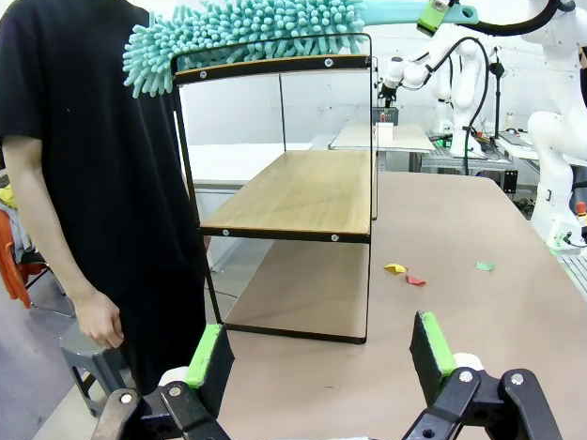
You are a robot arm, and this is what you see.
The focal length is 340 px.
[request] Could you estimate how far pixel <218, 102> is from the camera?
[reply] ~229.8 cm
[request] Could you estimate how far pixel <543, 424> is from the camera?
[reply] ~6.1 cm
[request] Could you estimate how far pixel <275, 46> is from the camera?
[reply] ~29.7 cm
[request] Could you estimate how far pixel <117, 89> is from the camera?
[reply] ~51.5 cm
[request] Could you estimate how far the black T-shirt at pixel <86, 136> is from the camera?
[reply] ~47.8 cm
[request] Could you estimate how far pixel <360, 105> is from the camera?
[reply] ~334.2 cm
